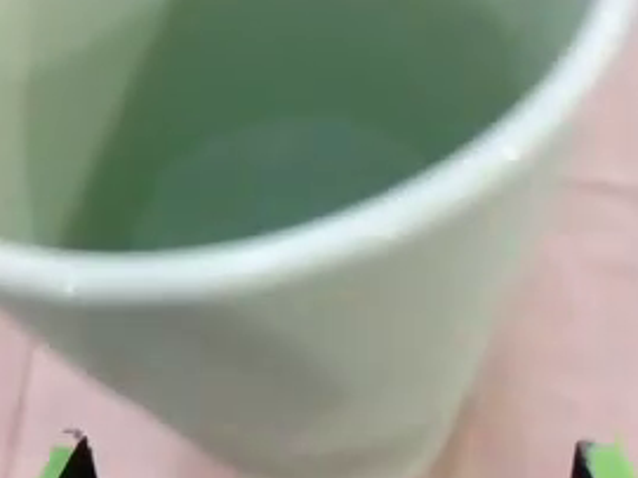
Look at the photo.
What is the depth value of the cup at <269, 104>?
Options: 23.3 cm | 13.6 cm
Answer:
13.6 cm
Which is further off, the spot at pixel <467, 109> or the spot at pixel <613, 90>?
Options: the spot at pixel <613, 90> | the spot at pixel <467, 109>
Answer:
the spot at pixel <613, 90>
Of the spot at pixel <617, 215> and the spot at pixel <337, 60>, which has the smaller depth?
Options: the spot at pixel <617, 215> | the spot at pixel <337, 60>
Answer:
the spot at pixel <337, 60>
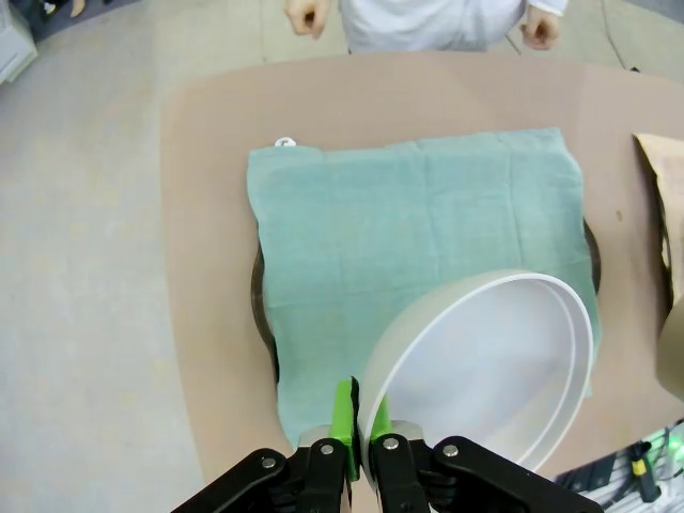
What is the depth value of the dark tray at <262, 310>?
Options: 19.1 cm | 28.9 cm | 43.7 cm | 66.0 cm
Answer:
43.7 cm
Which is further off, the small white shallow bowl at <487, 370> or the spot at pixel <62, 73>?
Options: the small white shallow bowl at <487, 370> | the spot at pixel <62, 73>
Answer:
the spot at pixel <62, 73>
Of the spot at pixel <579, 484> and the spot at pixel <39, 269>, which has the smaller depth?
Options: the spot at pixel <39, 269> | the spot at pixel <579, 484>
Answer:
the spot at pixel <579, 484>
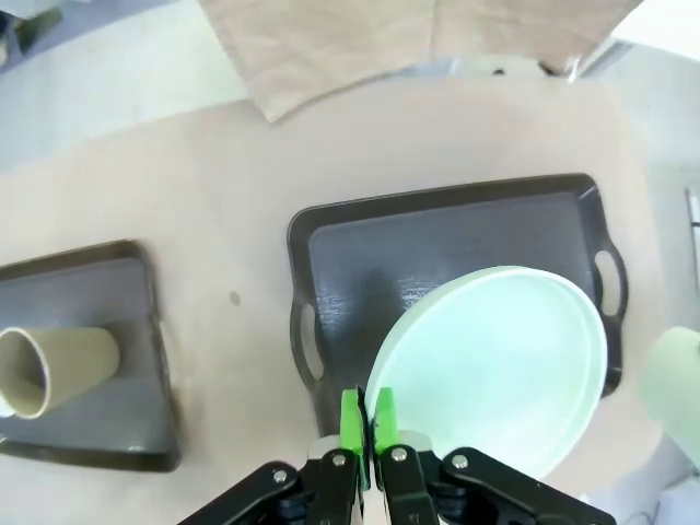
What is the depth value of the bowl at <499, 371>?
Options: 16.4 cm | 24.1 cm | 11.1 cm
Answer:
16.4 cm
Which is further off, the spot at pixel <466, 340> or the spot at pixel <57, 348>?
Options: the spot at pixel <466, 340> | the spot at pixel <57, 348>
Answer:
the spot at pixel <57, 348>
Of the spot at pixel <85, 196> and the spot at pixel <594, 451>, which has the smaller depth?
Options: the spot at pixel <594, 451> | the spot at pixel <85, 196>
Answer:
the spot at pixel <85, 196>
